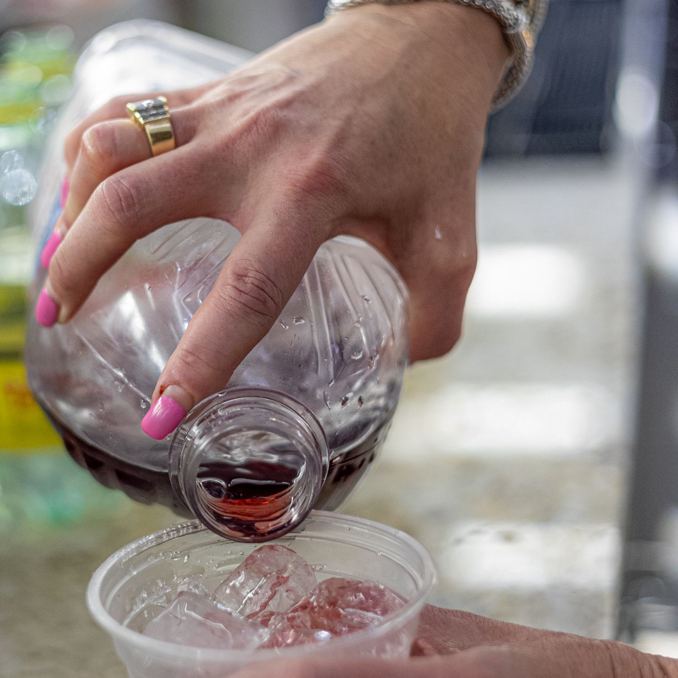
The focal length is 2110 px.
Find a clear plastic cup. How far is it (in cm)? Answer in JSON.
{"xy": [197, 664], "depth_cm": 54.3}
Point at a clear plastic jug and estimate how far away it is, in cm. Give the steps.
Pixel: (276, 385)
Edges: (84, 51), (297, 523)
Span in pixels = √((297 − 84)² + (523 − 51)²) = 518 px
Actual span ≈ 15.9 cm
Depth = focal length × actual span / span in pixels = 2110 × 15.9 / 518 = 64.8 cm
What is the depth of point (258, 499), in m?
0.60
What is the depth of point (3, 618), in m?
0.74
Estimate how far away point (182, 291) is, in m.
0.65
